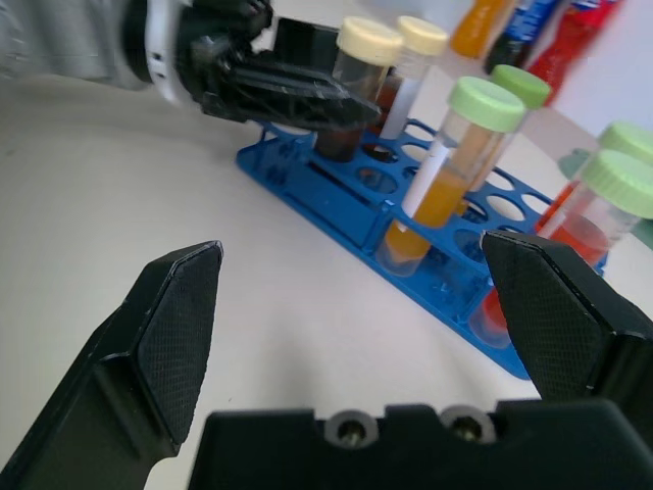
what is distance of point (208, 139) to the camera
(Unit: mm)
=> About 301 millimeters
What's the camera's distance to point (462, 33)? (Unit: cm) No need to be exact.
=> About 74 centimeters
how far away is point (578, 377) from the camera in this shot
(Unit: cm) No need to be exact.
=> About 7 centimeters
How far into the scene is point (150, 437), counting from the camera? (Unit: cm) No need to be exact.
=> About 7 centimeters
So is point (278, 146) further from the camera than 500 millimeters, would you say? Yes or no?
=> No
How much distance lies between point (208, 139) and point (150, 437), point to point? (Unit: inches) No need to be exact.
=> About 10 inches
